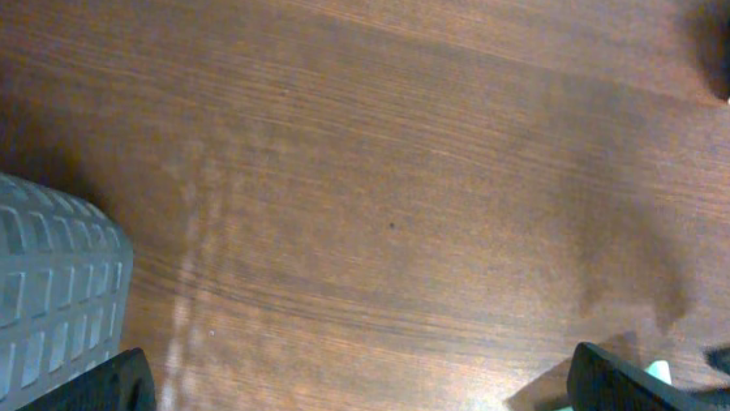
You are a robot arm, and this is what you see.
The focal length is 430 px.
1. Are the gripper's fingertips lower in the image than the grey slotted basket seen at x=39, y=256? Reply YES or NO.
YES
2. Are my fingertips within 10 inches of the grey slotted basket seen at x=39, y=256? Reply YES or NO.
YES
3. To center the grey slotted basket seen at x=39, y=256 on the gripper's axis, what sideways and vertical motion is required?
6.8 inches left, then 1.7 inches down
